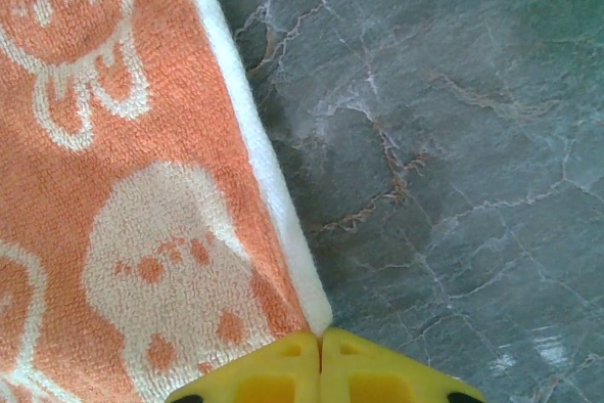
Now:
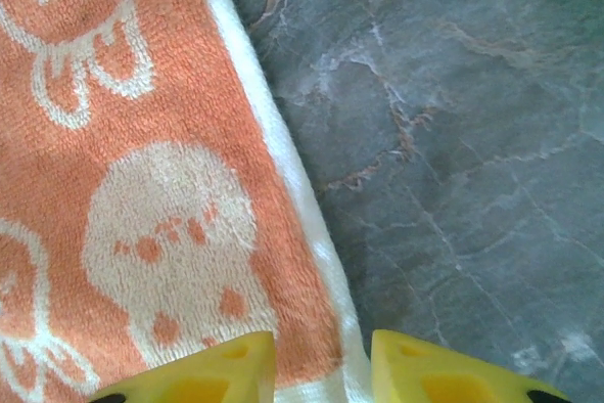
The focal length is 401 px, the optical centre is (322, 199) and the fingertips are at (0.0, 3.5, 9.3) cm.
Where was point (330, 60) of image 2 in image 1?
[327, 107]
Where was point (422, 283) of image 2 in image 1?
[415, 322]
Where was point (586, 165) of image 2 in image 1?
[569, 211]
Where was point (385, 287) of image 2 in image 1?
[379, 326]
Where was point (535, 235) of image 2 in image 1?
[521, 276]
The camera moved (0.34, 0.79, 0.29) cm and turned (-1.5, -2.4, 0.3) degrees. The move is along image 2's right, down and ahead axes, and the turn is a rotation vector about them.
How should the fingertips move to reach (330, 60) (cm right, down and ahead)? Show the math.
Match in image 1: (327, 107)
Lens distortion: small
Corrected for the turn = (327, 107) rotated by (1.5, 2.4, -0.3) degrees = (343, 96)
Parallax in y = 96 - 60 = 36 px
Pixels from centre = 96 - 199 = -103 px
Depth = (focal length * move down - pixels from centre * move ahead) / parallax = (401 * 0.79 - (-103) * 0.29) / 36 = (316.79 - (-29.87)) / 36 = 346.66 / 36 = 9.6 cm
Right of the camera = (x - centre x) * depth / focal length = (330 - 322) * 9.6 / 401 = 0.2 cm
Down from the camera = (y - centre y) * depth / focal length = (60 - 199) * 9.6 / 401 = -3.3 cm
Offset = (right, down, depth) - fingertips = (0.2, -3.3, 9.6) - (0.0, 3.5, 9.3) = (0.2, -6.8, 0.3) cm
Between the fingers? no
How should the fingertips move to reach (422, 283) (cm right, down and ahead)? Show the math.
Match in image 1: (415, 322)
Lens distortion: small
Corrected for the turn = (415, 322) rotated by (1.5, 2.4, -0.3) degrees = (433, 311)
Parallax in y = 311 - 283 = 28 px
Pixels from centre = 311 - 199 = 112 px
Depth = (focal length * move down - pixels from centre * move ahead) / parallax = (401 * 0.79 - 112 * 0.29) / 28 = (316.79 - 32.48) / 28 = 284.31 / 28 = 10.2 cm
Right of the camera = (x - centre x) * depth / focal length = (422 - 322) * 10.2 / 401 = 2.5 cm
Down from the camera = (y - centre y) * depth / focal length = (283 - 199) * 10.2 / 401 = 2.1 cm
Offset = (right, down, depth) - fingertips = (2.5, 2.1, 10.2) - (0.0, 3.5, 9.3) = (2.5, -1.4, 0.9) cm
Between the fingers? maybe
